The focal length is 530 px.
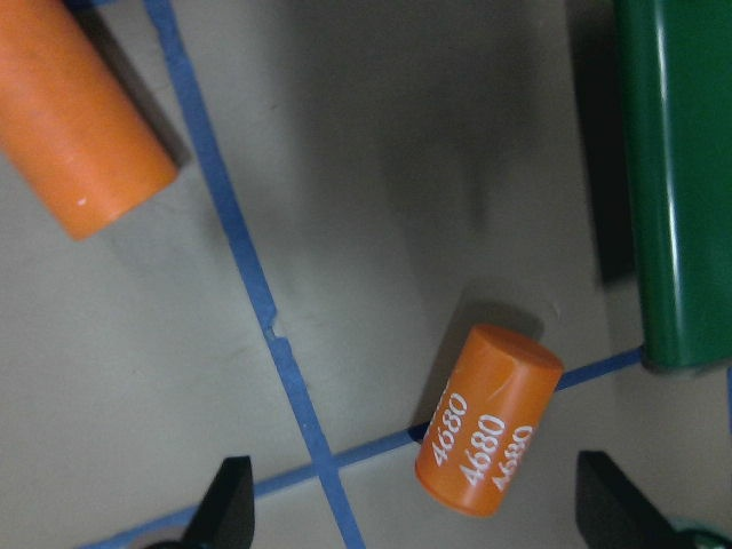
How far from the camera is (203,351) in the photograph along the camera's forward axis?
0.25 meters

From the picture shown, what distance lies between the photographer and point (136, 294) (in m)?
0.24

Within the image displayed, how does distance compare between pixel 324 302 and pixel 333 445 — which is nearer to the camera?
pixel 324 302

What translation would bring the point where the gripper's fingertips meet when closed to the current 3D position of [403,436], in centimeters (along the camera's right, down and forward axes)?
(0.6, 2.9, 12.6)

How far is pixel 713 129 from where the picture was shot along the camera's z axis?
17.9 cm

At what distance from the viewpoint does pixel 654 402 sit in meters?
0.31

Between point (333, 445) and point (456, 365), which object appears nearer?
point (456, 365)

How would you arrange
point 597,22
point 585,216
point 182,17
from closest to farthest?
point 182,17 < point 597,22 < point 585,216

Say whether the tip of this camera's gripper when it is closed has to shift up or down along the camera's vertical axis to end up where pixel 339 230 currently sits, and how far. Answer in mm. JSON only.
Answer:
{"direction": "up", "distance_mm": 79}

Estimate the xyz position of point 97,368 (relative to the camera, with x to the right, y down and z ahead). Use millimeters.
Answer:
(-126, 43, 246)

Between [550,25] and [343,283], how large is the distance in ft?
0.48

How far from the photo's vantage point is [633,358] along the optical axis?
0.29 m

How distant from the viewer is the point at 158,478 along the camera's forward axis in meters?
0.27

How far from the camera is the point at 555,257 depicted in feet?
0.88

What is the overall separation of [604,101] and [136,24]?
20.4cm

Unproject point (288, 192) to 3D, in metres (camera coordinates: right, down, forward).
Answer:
(-0.036, -0.037, 0.236)

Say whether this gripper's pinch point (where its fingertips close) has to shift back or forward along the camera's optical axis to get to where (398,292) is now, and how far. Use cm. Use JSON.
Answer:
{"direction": "forward", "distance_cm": 10.0}

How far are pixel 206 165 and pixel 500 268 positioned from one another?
147mm

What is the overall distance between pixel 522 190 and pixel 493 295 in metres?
0.05

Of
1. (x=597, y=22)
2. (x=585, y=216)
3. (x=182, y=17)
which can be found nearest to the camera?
(x=182, y=17)

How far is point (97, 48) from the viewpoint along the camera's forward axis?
20.8cm

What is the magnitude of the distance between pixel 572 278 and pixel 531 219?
0.134 feet

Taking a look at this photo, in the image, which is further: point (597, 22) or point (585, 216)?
point (585, 216)

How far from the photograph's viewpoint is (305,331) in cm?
25.8

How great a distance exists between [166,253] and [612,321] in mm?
228

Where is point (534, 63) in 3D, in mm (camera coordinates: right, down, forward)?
(73, -95, 235)

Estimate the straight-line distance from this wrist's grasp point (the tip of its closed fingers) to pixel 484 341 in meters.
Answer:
0.10
